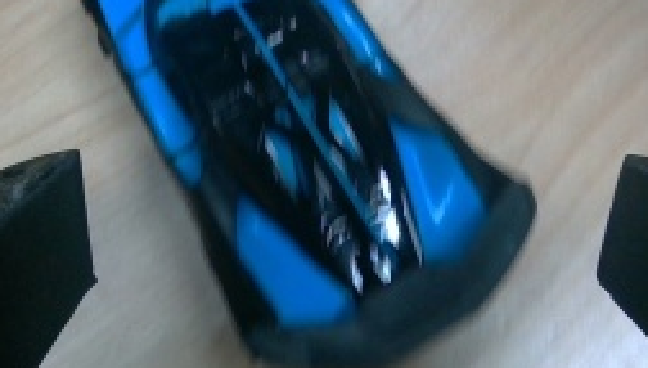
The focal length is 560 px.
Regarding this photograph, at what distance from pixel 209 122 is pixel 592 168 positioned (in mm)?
106

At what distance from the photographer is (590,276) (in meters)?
0.149

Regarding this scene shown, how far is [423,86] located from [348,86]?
4.7 cm

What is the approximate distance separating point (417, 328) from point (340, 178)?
3.4 centimetres

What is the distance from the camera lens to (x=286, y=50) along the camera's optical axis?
13.0cm

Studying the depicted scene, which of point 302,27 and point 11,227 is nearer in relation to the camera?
point 11,227

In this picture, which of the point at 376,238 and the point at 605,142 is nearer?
the point at 376,238

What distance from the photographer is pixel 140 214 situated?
0.494 ft

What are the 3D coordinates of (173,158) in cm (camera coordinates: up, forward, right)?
(0.6, 13.2, -3.6)

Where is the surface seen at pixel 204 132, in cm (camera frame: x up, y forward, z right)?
(1.2, 13.0, -2.8)

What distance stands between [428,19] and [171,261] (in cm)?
10.6

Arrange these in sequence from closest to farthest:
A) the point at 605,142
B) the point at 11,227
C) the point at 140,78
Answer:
the point at 11,227 < the point at 140,78 < the point at 605,142

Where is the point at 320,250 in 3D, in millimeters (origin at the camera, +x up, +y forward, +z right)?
(-14, 117, -1)

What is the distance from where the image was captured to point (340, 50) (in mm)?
131

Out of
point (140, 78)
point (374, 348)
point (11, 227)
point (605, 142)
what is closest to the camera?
point (11, 227)

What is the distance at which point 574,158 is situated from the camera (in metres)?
0.160

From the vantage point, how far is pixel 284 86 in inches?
4.99

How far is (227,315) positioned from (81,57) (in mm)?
91

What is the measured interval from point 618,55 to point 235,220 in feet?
0.421

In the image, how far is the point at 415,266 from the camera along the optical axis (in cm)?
11.5

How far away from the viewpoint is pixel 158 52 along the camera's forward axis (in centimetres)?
13.9

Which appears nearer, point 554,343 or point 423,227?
point 423,227

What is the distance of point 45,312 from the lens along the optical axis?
0.256 ft
